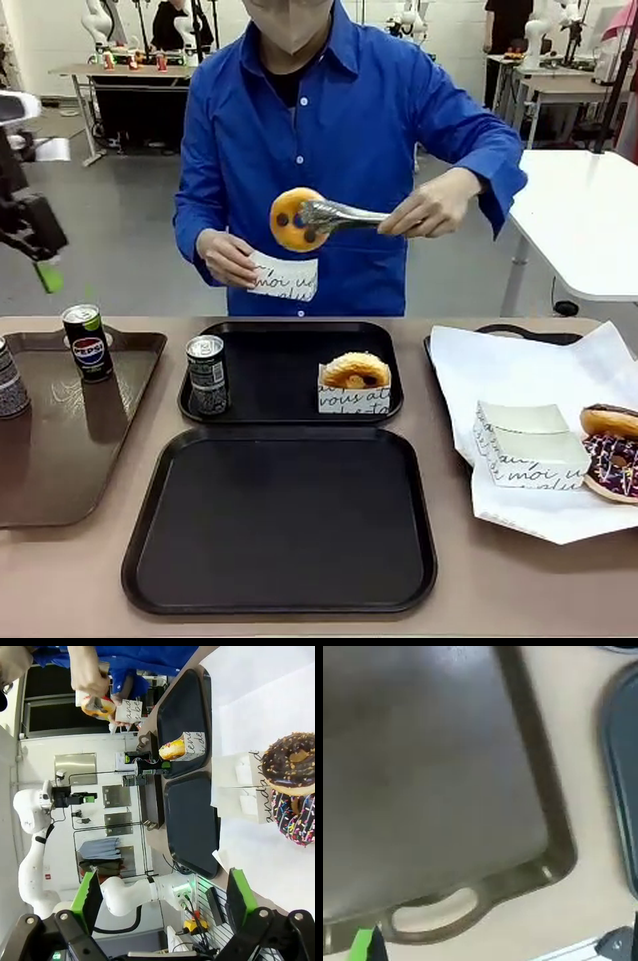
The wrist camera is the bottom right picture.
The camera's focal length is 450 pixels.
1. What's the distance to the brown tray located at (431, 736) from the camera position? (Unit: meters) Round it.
0.36 m
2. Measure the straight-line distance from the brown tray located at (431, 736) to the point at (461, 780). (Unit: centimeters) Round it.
5 cm
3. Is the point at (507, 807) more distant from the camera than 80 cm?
nope
